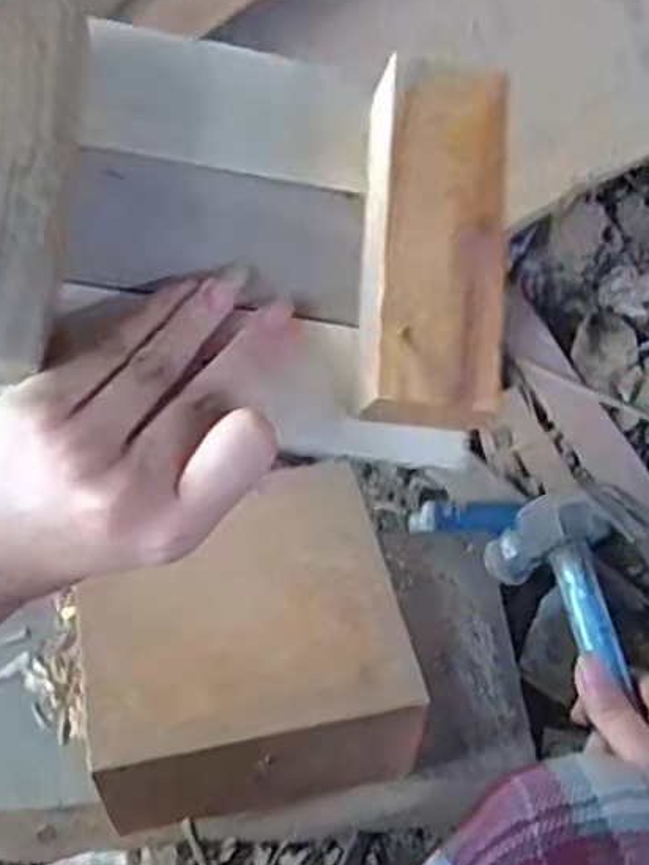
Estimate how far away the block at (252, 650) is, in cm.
63.1
